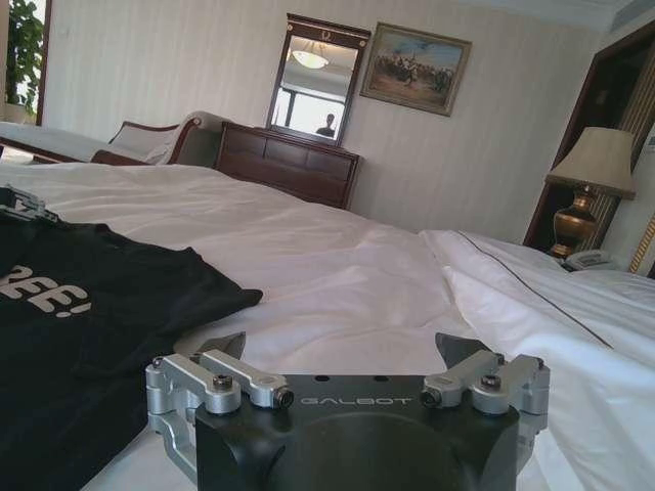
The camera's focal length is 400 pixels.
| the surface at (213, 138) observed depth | 3.42 m |
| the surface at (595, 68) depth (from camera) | 3.06 m |
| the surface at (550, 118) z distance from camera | 3.30 m |
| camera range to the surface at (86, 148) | 3.30 m |
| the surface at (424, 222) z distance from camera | 3.64 m |
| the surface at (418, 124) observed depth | 3.49 m |
